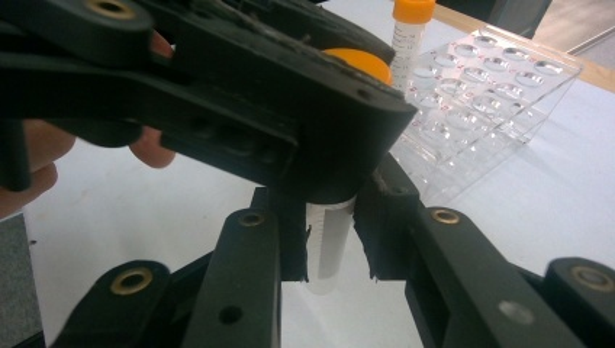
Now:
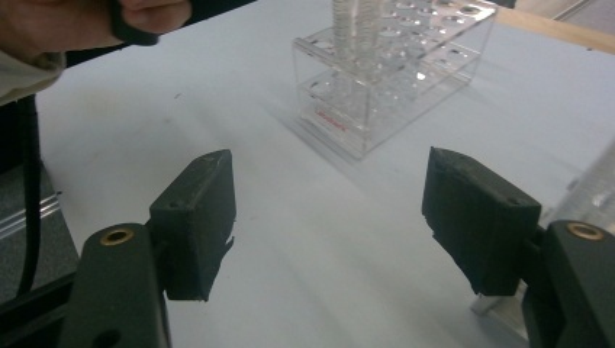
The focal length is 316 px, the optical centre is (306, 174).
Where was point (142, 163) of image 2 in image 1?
[139, 209]
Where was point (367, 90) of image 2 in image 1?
[434, 167]
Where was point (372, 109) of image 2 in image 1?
[431, 185]
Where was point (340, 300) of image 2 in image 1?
out of view
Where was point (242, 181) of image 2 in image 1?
hidden
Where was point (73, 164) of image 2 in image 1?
[54, 201]
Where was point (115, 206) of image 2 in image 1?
[99, 268]
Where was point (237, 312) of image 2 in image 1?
out of view
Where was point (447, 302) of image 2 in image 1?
out of view
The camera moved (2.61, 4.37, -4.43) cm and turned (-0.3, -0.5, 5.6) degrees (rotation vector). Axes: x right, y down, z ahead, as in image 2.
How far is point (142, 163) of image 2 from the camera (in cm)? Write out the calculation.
Same point in image 1: (139, 209)
Lens distortion: small
Corrected for the turn = (139, 209) rotated by (0.3, 0.5, -5.6) degrees = (147, 223)
Shift in y = 223 - 163 = 60 px
Pixels from centre = 223 - 174 = 49 px
Depth = (focal length * move down - pixels from centre * move ahead) / shift = (316 * 4.37 - 49 * (-4.43)) / 60 = (1380.92 - (-217.07)) / 60 = 1597.99 / 60 = 26.6 cm
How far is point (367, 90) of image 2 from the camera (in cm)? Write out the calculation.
Same point in image 1: (434, 167)
Lens distortion: small
Corrected for the turn = (434, 167) rotated by (0.3, 0.5, -5.6) degrees = (436, 153)
Shift in x = 436 - 367 = 69 px
Pixels from centre = 436 - 306 = 130 px
Depth = (focal length * move right - pixels from centre * move ahead) / shift = (316 * 2.61 - 130 * (-4.43)) / 69 = (824.76 - (-575.9)) / 69 = 1400.66 / 69 = 20.3 cm
